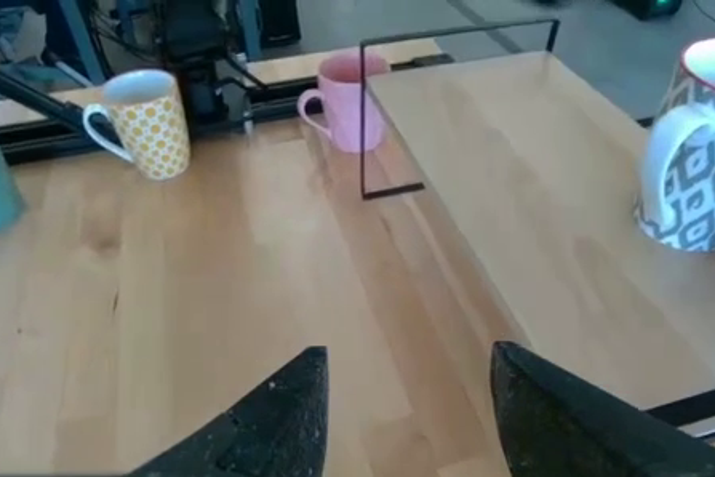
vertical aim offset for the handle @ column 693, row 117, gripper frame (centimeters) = 4.4 up
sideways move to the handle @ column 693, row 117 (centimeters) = 16.4 to the right
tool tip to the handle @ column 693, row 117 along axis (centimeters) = 18.7
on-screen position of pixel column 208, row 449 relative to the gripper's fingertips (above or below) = below
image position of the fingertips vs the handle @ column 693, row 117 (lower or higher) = lower
